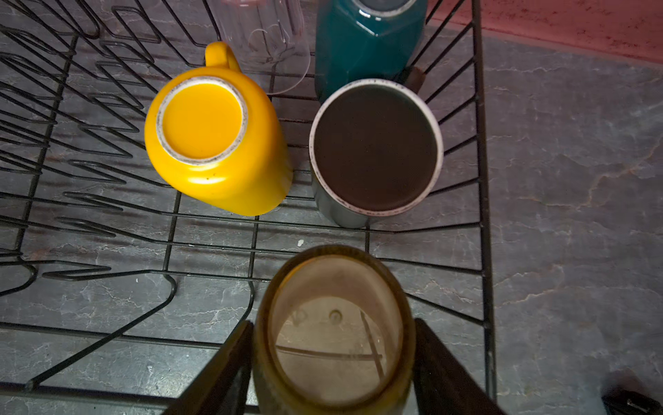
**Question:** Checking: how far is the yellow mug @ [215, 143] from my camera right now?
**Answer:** 5.2 inches, roughly.

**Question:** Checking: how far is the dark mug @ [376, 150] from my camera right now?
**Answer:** 5.4 inches, roughly.

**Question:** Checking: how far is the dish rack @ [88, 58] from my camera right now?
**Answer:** 11.0 inches, roughly.

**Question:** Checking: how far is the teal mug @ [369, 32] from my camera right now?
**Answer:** 5.5 inches, roughly.

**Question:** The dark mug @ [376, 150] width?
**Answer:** roughly 3.1 inches

